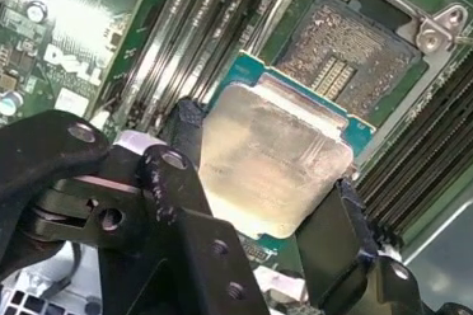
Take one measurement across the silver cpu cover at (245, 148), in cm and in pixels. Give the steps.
Actual size ≈ 4.1 cm
Edge pixels: (203, 124), (325, 193)
Size in the image = √((325 - 203)² + (193 - 124)²) = 140 px
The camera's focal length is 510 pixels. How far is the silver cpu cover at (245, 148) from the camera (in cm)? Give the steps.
Depth = focal length × actual size / size in the image = 510 × 4.1 / 140 = 14.9 cm
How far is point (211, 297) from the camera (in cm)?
7.4
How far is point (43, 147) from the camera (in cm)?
9.4
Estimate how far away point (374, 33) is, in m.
0.204
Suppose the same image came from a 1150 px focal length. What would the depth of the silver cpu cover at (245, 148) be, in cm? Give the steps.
Depth = focal length × actual size / size in the image = 1150 × 4.1 / 140 = 33.7 cm
